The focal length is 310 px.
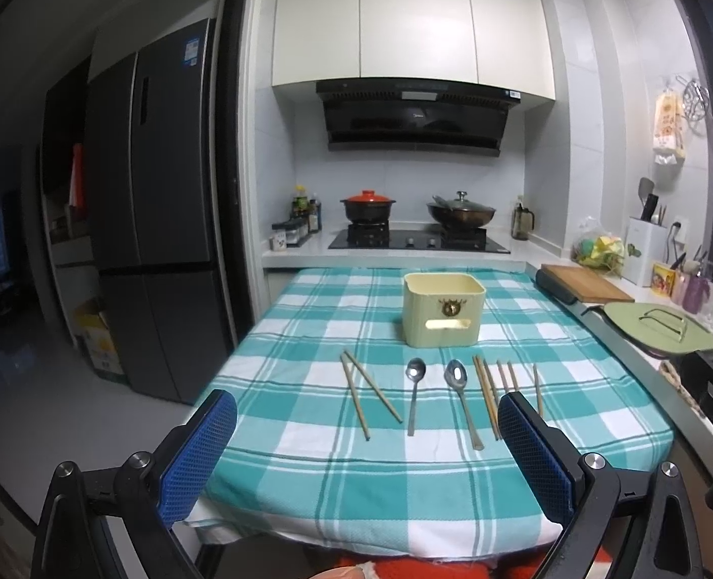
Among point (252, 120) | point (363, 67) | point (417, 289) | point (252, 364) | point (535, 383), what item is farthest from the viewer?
point (363, 67)

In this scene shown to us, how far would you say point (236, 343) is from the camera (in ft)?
4.139

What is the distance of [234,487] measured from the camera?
311mm

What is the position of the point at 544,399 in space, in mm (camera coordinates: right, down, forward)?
(330, 191, 452)

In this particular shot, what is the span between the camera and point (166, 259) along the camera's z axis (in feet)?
3.844

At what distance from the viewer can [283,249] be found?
1.232 metres

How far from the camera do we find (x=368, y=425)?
0.433 meters

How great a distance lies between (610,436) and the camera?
330 mm

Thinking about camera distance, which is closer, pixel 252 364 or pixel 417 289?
pixel 252 364

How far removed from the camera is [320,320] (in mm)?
774

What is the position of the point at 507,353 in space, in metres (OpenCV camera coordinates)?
(0.323, 0.134, 0.602)

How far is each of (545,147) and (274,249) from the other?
1.360 metres

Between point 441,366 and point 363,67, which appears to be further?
point 363,67

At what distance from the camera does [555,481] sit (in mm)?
59

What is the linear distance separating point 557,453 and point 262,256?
1.200 m

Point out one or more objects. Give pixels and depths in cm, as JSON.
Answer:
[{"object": "stove", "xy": [418, 240], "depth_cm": 135.3}, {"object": "dark fridge", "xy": [150, 222], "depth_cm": 112.0}, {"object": "red-lidded pot", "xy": [368, 205], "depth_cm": 131.0}, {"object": "cream utensil holder", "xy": [443, 310], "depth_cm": 60.6}, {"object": "teal checked tablecloth", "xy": [317, 475], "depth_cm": 33.9}, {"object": "wok", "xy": [462, 213], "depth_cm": 123.0}]

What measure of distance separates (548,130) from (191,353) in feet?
6.561

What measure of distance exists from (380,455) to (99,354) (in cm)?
209.1
